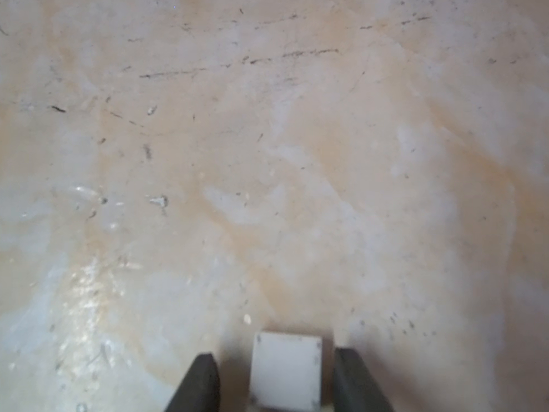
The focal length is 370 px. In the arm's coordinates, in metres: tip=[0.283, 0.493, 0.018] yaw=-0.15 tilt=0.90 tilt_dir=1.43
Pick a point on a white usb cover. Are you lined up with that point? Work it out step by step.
White usb cover: at (286, 372)
Spot straight below the gripper: (274, 383)
Gap right in the picture ~ 0.004 m
Gap up in the picture ~ 0.003 m
Picture right, in the arm's axes = (cos(yaw), sin(yaw)) = (cos(-0.15), sin(-0.15)) = (0.989, -0.149)
Picture up, in the arm's axes = (-sin(yaw), cos(yaw)) = (0.149, 0.989)
Move = gap right * picture right + gap up * picture up = 0.004 * (0.989, -0.149) + 0.003 * (0.149, 0.989) = (0.004, 0.002) m
Goal = tip + move = (0.283, 0.493) + (0.004, 0.002) = (0.287, 0.495) m
Length of the move = sqrt(0.004**2 + 0.002**2) = 0.004 m
Lined up (within 0.02 m)? 0.004 < 0.02, so yes
